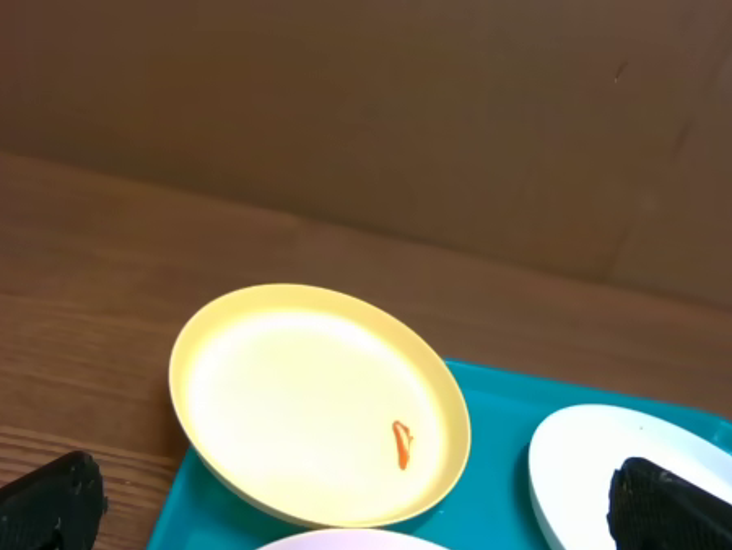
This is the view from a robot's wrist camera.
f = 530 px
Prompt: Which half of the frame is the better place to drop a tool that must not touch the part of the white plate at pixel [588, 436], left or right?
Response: left

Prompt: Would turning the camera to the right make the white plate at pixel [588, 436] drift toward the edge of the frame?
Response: no

